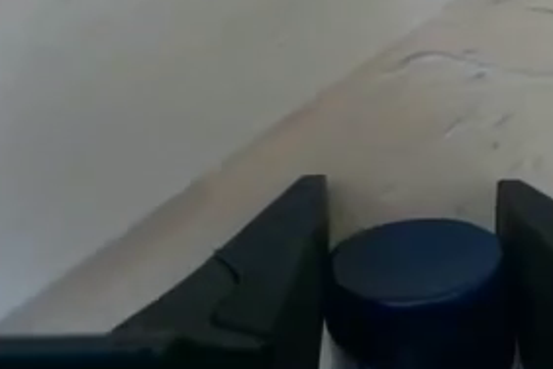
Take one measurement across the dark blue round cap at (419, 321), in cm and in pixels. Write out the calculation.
Physical span ~ 2.5 cm
Edges: (330, 331), (510, 311)
Span in the image = sqrt((510 - 330)**2 + (331 - 311)**2) = 181 px
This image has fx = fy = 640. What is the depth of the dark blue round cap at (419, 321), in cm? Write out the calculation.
Distance from the camera = focal length * physical span / span in the image = 640 * 2.5 / 181 = 8.8 cm
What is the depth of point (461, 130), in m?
0.12
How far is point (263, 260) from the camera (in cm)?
7.5
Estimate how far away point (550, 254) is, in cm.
7.9
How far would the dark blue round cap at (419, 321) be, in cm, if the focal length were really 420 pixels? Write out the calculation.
Distance from the camera = focal length * physical span / span in the image = 420 * 2.5 / 181 = 5.8 cm
